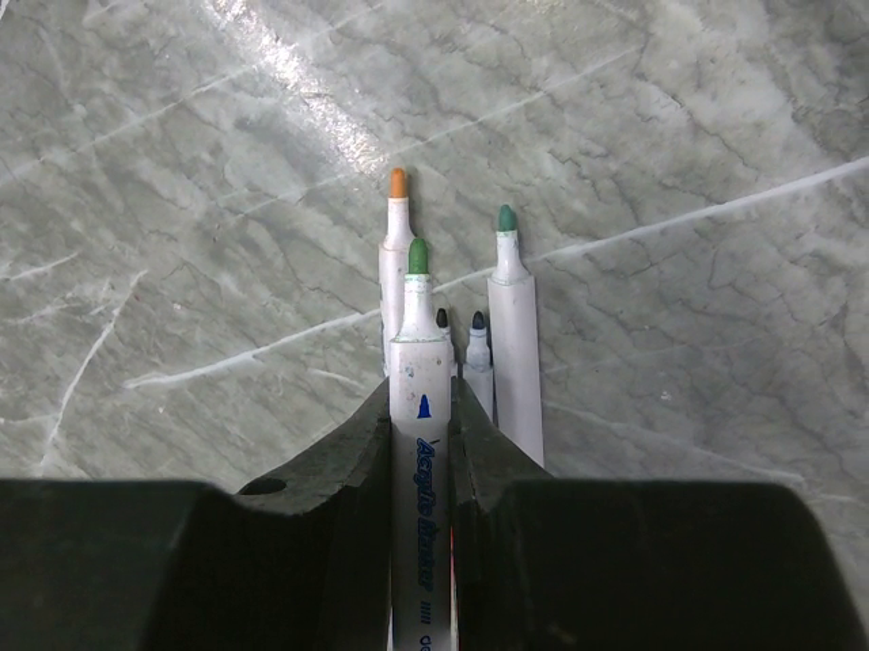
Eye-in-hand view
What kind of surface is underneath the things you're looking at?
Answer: It's a grey, marble-patterned surface with white veins.
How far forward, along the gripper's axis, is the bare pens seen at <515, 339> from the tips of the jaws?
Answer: ~9 mm
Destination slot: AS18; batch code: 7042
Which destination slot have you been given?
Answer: The destination slot is AS18.
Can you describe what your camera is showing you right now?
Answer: My dark gripper fingers are around a white, green-tipped marker, with several other uncapped white markers lying just beyond it on a grey marbled surface.
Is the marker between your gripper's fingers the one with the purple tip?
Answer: No, the marker between my fingers has a green tip.
